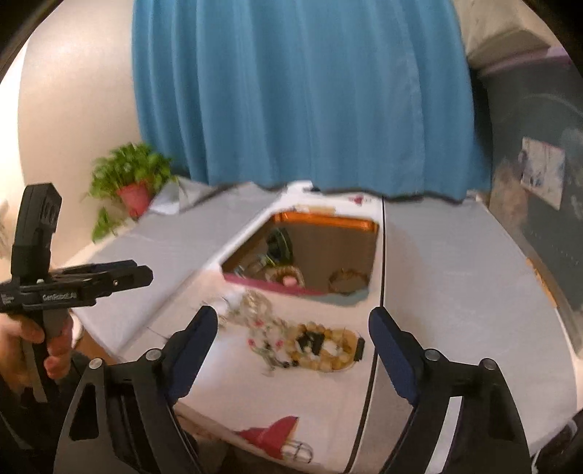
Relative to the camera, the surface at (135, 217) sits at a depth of 71.5cm.
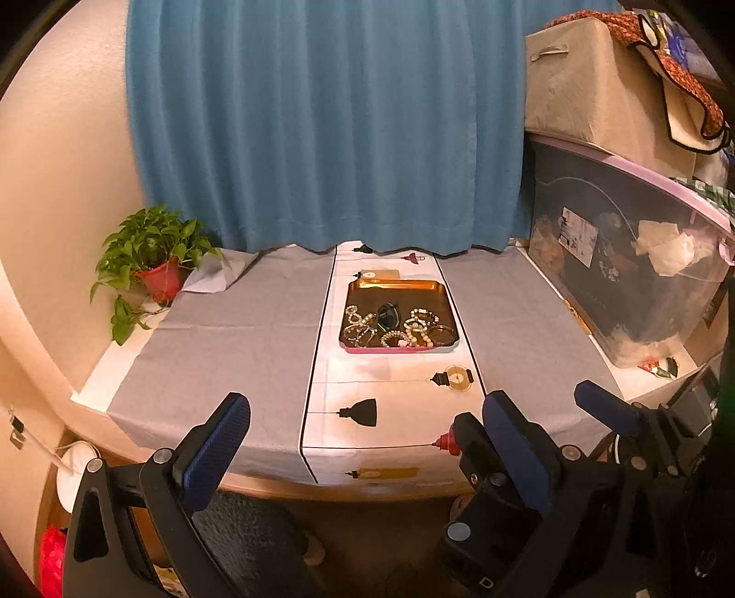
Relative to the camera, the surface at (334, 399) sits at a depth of 48.4cm.
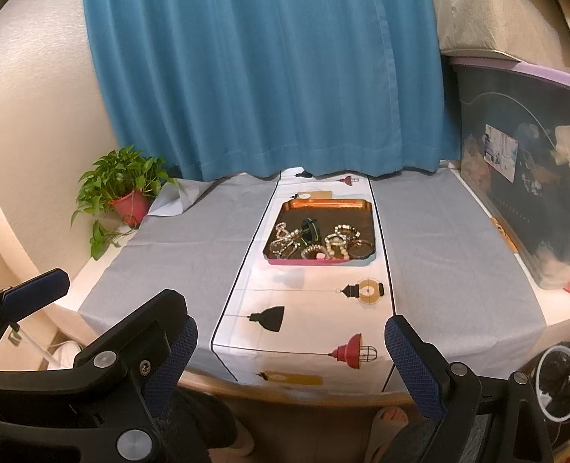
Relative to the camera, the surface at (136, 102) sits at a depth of 75.1cm.
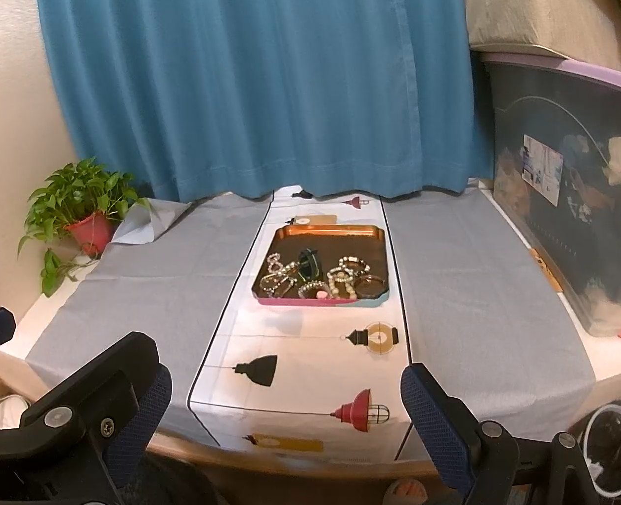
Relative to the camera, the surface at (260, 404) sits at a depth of 37.7cm.
